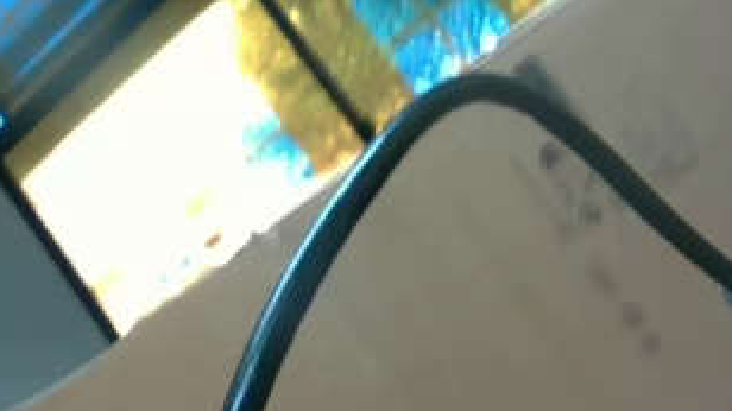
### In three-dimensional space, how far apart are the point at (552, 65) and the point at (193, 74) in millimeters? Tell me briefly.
Just about 2406 mm.

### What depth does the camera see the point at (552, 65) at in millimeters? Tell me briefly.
Roughly 570 mm from the viewpoint.

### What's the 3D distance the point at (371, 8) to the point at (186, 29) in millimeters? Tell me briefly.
roughly 694 mm

